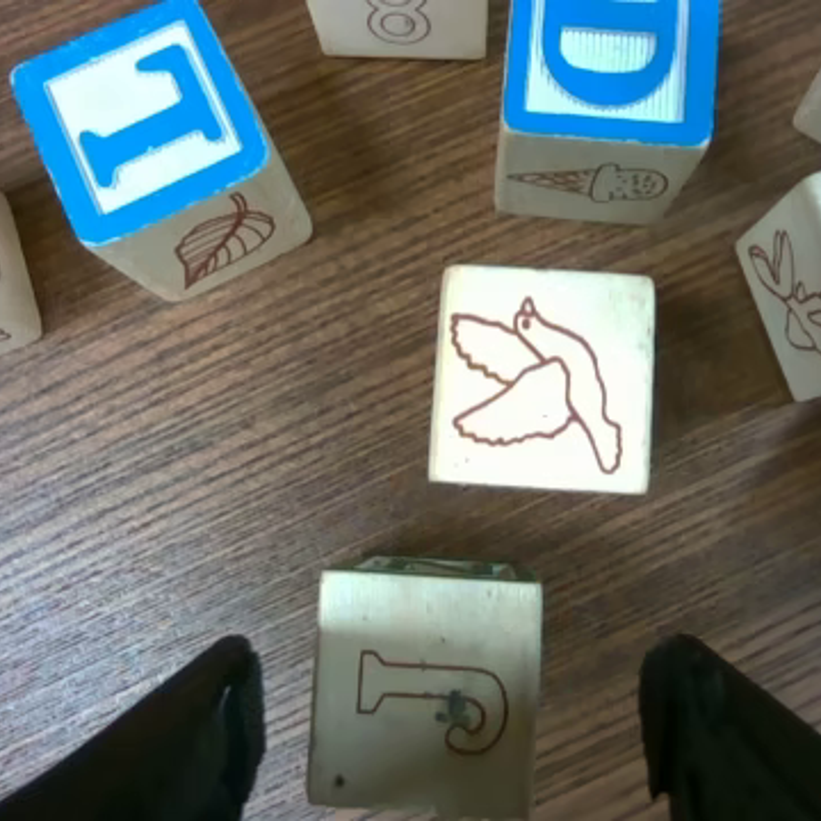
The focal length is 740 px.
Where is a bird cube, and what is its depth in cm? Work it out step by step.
Location: (543, 379)
Edges: (434, 372), (652, 386)
Size in pixels = √((652 − 434)² + (386 − 372)²) = 218 px
Real size ≈ 2.9 cm
Distance = focal length × real size ÷ size in pixels = 740 × 2.9 ÷ 218 = 9.8 cm
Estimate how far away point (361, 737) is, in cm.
9.5
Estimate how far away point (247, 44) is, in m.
0.14
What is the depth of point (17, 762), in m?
0.13
